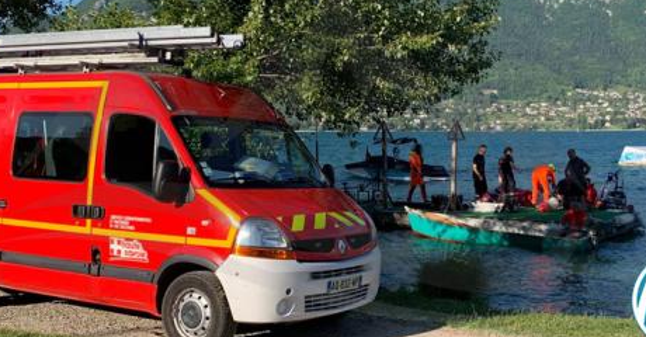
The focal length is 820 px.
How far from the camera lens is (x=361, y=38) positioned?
14.0 metres

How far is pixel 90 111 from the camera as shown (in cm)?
886

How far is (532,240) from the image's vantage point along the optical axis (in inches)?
915

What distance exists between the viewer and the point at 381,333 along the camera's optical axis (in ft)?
30.0

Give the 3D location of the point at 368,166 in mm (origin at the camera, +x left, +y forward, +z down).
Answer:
(-3740, 67085, -174)

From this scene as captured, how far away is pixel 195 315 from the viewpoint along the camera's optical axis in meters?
8.02

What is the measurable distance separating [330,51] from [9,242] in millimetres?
6522

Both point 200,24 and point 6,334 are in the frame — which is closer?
point 6,334

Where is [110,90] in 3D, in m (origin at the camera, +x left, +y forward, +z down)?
(2.29, 8.78, -0.84)

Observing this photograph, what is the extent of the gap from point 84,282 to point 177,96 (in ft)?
7.34

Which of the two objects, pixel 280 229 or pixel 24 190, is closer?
pixel 280 229

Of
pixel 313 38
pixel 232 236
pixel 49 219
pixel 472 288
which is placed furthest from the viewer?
pixel 472 288

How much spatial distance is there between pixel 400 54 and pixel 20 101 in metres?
6.43

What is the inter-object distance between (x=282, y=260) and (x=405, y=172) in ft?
188

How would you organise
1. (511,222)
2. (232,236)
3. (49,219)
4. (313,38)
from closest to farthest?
(232,236) → (49,219) → (313,38) → (511,222)

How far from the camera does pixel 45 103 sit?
9.31 metres

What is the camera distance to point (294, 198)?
8174mm

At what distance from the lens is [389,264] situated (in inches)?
820

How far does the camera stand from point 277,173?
8.58 metres

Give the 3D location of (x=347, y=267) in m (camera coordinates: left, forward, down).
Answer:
(-0.24, 8.16, 0.99)

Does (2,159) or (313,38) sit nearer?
(2,159)

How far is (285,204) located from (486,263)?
46.4 ft

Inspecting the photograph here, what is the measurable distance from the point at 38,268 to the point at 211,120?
2.62m
